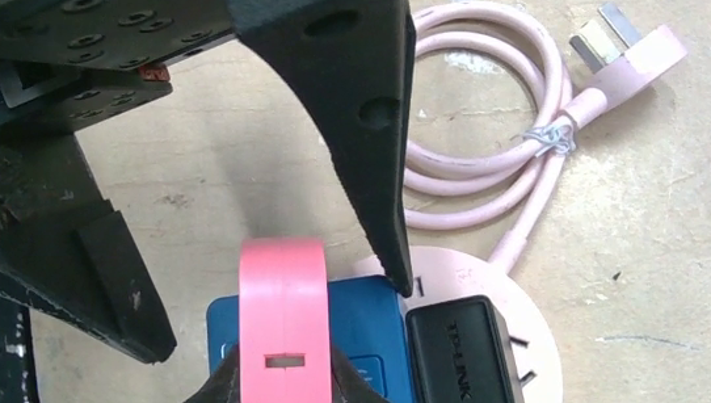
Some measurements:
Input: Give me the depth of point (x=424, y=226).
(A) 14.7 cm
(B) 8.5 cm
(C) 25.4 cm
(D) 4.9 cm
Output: C
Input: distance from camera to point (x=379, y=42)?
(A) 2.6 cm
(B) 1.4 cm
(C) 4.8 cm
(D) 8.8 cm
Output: D
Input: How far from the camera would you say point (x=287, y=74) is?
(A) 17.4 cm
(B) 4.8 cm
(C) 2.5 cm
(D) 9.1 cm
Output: D
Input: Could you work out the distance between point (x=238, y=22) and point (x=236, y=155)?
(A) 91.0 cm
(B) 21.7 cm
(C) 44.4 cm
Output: B
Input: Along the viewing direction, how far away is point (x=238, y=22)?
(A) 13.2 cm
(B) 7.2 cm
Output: B
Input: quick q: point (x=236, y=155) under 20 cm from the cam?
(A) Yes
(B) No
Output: B
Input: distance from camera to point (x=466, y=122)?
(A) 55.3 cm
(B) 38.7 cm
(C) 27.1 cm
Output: C
